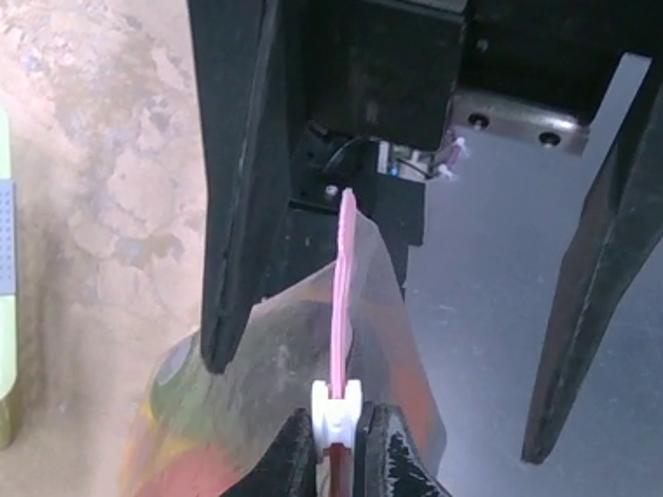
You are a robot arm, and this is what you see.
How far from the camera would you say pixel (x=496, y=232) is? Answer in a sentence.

It's roughly 613 mm from the lens.

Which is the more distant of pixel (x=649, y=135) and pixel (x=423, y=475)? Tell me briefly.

Pixel (x=649, y=135), I'd say.

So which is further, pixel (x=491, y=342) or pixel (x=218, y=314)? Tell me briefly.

Pixel (x=491, y=342), I'd say.

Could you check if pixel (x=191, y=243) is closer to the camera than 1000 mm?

Yes.

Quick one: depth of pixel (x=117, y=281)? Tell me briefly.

Estimated at 526 mm.

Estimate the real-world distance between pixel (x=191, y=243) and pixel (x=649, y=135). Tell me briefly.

Straight line: 448 mm.

